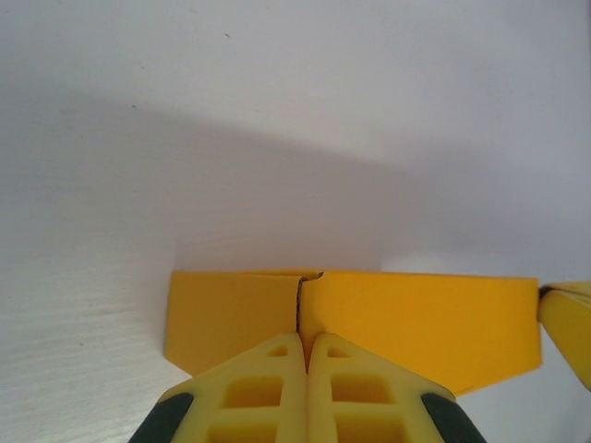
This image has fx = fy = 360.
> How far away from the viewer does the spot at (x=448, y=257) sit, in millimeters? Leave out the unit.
312
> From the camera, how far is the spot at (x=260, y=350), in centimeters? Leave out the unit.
8.4
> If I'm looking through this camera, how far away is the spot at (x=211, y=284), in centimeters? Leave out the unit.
13.8
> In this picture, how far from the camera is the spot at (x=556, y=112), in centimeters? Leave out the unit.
49.3
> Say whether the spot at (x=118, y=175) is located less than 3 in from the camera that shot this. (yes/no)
No
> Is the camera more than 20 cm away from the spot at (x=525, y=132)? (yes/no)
Yes
